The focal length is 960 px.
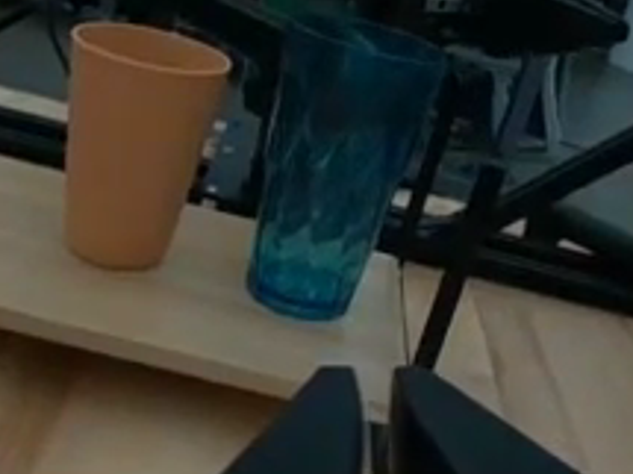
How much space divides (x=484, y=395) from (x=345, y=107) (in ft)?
0.74

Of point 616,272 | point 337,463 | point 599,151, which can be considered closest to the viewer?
point 337,463

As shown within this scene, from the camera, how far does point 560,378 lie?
2.199ft

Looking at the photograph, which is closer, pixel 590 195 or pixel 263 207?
pixel 263 207

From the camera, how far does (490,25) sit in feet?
1.93

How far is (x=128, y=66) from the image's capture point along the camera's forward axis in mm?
474

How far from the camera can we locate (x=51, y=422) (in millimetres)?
466

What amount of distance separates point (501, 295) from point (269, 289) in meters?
0.30

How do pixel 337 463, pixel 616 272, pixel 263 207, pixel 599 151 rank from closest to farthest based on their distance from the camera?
pixel 337 463
pixel 263 207
pixel 599 151
pixel 616 272

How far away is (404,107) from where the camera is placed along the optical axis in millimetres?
505

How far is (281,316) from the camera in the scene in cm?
53.5

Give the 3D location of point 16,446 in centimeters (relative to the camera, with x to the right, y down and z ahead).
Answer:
(-14.1, 9.8, 44.3)

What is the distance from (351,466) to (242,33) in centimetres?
50.5

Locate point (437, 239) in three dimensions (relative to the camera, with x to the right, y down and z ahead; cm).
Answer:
(10.0, 0.3, 79.3)

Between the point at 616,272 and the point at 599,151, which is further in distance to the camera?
the point at 616,272

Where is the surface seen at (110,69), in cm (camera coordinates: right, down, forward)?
(-10.3, -8.3, 47.6)

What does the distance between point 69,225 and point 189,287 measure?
0.08 meters

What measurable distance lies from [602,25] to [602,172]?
0.649 feet

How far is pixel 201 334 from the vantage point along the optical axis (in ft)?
1.63

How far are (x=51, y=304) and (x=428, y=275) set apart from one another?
14.48 inches

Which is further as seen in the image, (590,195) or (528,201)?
(590,195)

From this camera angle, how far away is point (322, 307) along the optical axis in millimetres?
542

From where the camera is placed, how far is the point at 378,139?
1.666 ft
